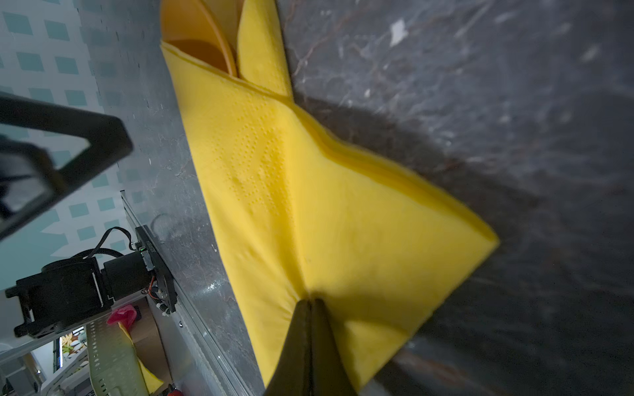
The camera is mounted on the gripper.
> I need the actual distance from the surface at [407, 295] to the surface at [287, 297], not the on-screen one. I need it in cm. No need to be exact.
5 cm
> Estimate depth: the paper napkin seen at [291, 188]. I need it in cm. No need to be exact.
8 cm
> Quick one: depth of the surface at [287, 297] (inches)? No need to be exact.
4 in
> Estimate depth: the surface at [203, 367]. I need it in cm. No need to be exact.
29 cm
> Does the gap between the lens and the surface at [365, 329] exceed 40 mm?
Yes
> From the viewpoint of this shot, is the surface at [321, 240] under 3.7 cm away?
No
